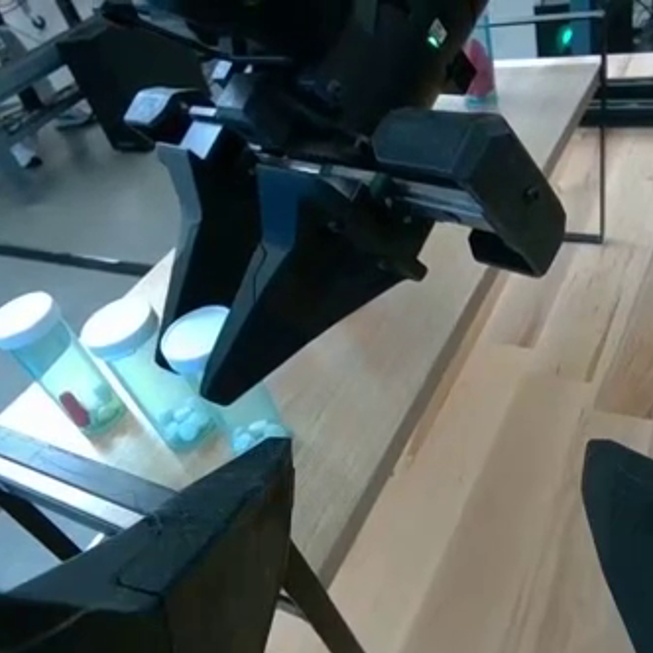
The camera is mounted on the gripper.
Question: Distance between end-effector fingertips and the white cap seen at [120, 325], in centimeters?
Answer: 15.8 centimeters

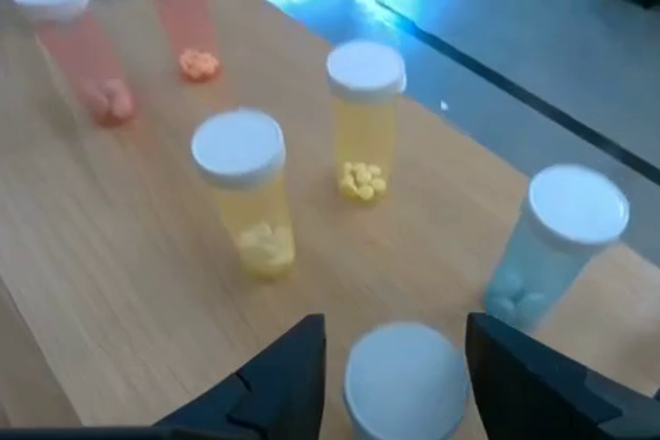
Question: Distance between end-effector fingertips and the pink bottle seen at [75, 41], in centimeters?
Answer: 18.4 centimeters

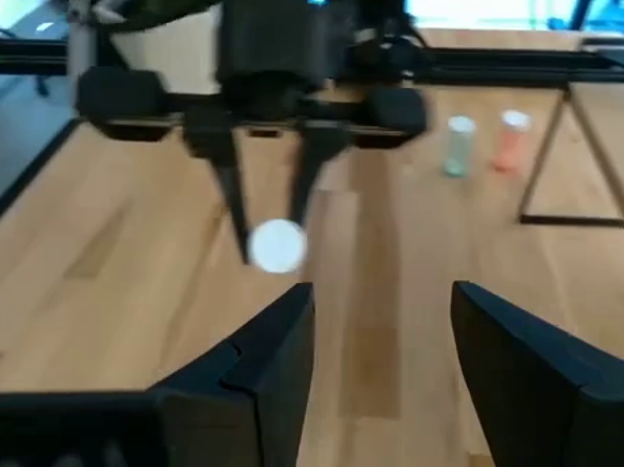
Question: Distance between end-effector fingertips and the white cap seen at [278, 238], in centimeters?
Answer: 9.3 centimeters

